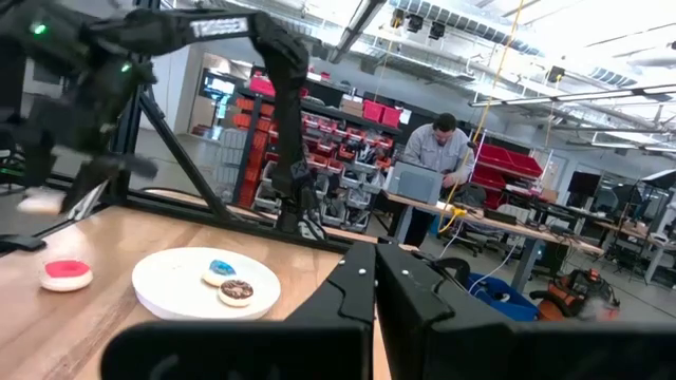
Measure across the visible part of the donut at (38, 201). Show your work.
True size ≈ 3.2 cm
Edges: (40, 213), (41, 186)
Size in pixels = sqrt((41 - 40)^2 + (213 - 186)^2) = 27 px
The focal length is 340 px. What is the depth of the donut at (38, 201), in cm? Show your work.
Distance from the camera = focal length * true size / size in pixels = 340 * 3.2 / 27 = 40.3 cm
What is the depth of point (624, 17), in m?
3.26
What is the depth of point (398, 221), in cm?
251.2
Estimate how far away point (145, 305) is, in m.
0.40
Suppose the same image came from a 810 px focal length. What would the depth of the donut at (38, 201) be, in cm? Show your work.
Distance from the camera = focal length * true size / size in pixels = 810 * 3.2 / 27 = 96.0 cm
